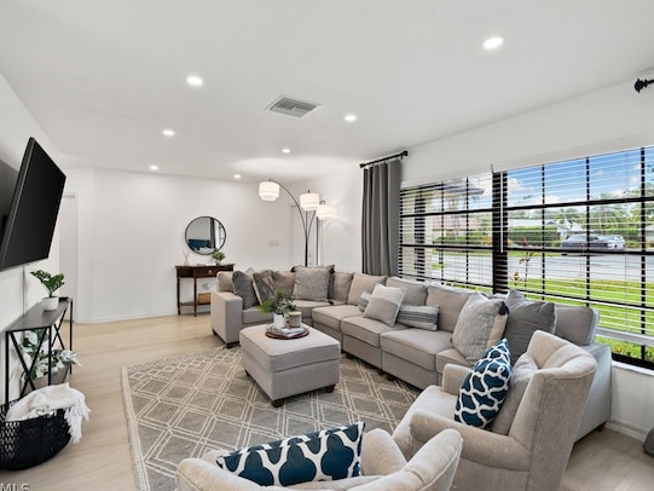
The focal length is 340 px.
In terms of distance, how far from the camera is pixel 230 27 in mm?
1910

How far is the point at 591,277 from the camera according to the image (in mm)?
2793

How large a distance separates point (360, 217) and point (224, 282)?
2.24 m

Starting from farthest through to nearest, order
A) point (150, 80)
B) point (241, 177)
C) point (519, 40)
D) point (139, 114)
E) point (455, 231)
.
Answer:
point (241, 177) > point (455, 231) > point (139, 114) > point (150, 80) > point (519, 40)

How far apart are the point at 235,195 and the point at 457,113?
4.80m

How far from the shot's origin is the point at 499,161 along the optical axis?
11.1 ft

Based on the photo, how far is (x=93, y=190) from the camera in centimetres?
558

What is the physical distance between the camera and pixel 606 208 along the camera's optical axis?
270 centimetres

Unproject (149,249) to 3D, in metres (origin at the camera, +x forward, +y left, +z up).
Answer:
(6.06, 3.10, -0.07)

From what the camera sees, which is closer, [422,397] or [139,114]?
[422,397]

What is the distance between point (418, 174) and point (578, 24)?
8.16ft

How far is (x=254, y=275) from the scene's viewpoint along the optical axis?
476cm

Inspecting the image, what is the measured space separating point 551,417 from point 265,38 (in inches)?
93.4

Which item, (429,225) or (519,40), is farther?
(429,225)

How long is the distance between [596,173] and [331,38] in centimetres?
236

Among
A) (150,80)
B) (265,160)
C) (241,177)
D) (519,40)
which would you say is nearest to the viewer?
(519,40)

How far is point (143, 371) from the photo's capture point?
3.57m

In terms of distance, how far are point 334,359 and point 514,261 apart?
1983 mm

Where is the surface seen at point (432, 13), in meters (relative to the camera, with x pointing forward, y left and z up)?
(1.78, -0.55, 1.21)

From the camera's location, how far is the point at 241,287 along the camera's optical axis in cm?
463

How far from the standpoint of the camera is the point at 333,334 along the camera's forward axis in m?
4.18

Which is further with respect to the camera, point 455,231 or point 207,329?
point 207,329

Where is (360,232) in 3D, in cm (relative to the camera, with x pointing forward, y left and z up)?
(530, -53, 20)
